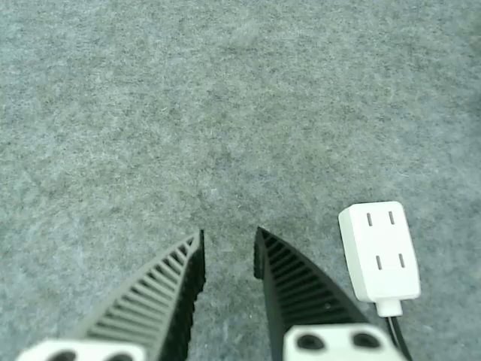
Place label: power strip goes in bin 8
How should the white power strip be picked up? Grip it by the sides of its body rather than pulling on the cord.
The outlet block located at (379,253): how wide? 1.3 inches
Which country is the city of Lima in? Peru
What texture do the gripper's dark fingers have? Ridged, with rows of ribs
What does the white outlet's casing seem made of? Hard plastic
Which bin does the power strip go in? Bin 8
